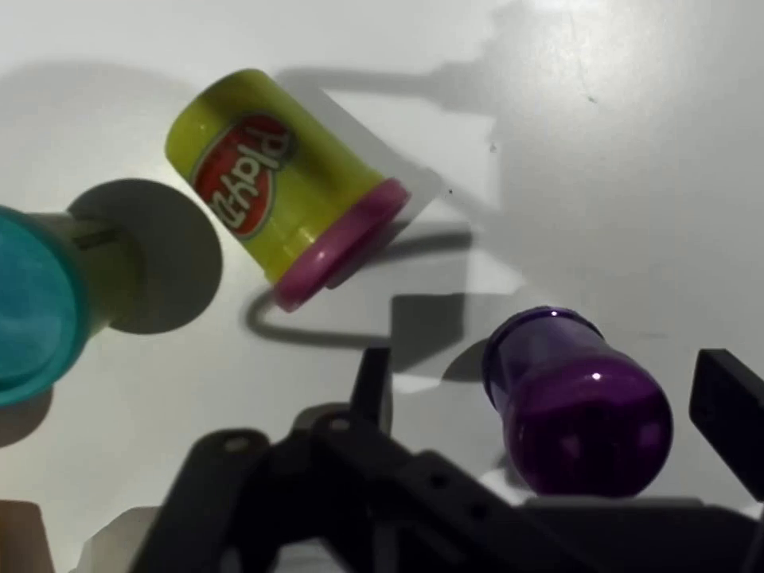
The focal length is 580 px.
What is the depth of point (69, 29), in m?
0.178
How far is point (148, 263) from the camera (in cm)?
19.5
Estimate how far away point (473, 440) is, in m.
0.218
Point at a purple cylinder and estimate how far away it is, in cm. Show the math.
Location: (584, 422)
Edges: (503, 429), (652, 377)
Apparent size = sqrt((652 - 503)^2 + (429 - 377)^2) = 158 px
Actual size: about 3.9 cm
Distance from the camera = focal length * actual size / apparent size = 580 * 3.9 / 158 = 14.3 cm
